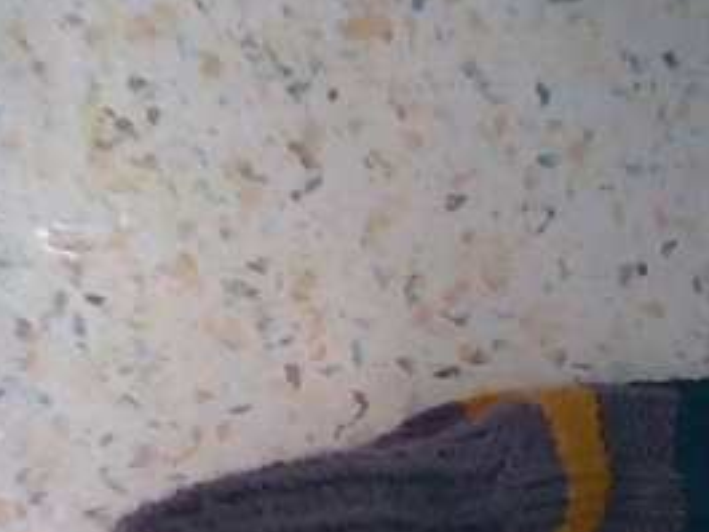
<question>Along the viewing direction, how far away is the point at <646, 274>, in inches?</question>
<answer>5.0 in</answer>
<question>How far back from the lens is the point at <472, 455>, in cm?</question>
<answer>10.8 cm</answer>
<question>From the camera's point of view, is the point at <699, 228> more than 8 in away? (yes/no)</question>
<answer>No</answer>
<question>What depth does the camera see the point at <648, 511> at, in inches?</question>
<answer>4.6 in</answer>
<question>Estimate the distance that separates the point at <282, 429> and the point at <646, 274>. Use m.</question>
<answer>0.048 m</answer>
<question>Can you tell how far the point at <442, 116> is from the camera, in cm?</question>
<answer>13.2 cm</answer>
